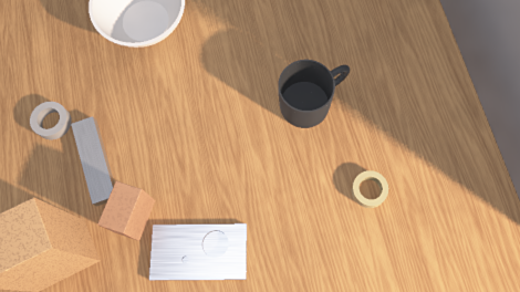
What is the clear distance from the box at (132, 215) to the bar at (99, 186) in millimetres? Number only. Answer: 14
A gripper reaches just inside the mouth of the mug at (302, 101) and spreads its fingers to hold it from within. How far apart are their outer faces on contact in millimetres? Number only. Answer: 73
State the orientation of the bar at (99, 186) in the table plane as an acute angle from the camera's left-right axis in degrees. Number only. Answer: 70
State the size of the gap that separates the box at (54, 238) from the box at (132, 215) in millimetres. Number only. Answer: 31
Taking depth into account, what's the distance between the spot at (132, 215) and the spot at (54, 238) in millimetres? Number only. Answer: 102
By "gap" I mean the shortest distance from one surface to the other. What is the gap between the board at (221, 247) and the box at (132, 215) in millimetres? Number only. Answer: 12
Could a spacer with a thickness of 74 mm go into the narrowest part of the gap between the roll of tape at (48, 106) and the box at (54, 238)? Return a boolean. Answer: True
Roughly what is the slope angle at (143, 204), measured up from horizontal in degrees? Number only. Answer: 90
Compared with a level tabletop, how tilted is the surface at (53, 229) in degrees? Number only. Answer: 90
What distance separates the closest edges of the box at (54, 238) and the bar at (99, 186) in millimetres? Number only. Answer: 24
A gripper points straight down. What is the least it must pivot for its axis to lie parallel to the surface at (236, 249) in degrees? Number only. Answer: 90
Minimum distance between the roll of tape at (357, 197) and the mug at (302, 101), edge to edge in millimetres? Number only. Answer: 94
